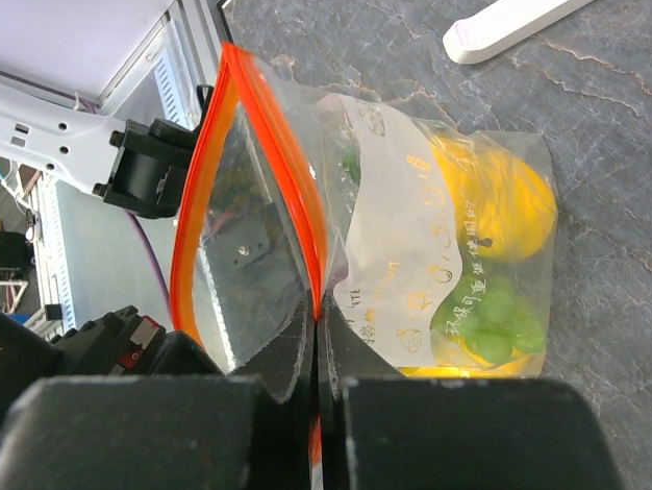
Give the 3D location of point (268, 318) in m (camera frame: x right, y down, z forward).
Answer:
(-0.062, 0.078, 0.434)

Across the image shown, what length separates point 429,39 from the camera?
0.353m

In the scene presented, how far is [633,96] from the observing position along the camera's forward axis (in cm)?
26.8

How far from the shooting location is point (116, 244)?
62.7 cm

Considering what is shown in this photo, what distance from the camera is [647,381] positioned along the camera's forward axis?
0.831ft

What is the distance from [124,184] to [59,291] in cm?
51.0

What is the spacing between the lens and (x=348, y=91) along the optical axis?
398 millimetres

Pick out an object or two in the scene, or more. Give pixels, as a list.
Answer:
- yellow lemon (496, 204)
- orange-red zipper (206, 173)

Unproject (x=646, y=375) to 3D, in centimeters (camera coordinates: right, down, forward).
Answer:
(20.1, 8.2, 25.4)

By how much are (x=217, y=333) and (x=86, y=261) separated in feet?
1.140

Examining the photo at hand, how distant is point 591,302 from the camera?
27.3cm

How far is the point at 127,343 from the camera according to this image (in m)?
0.150

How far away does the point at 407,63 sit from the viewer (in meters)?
0.363

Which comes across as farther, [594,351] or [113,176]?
[113,176]

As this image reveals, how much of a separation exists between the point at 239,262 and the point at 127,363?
1.024 feet

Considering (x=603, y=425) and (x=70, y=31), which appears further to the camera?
(x=70, y=31)

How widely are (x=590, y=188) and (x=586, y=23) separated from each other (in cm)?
11.7

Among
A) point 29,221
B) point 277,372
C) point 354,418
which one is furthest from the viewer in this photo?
point 29,221
